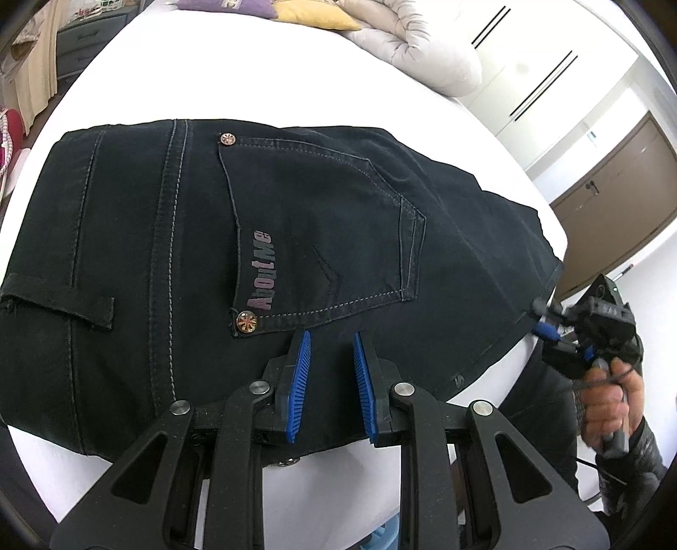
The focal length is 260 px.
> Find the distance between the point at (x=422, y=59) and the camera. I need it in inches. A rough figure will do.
29 in
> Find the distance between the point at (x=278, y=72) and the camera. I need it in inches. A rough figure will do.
14 in
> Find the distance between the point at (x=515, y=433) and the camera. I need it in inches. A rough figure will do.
2 in
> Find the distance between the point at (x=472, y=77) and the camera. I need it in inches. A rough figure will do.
33 in
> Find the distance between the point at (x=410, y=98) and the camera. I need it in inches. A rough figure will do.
24 in
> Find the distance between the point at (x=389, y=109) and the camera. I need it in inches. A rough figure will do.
19 in
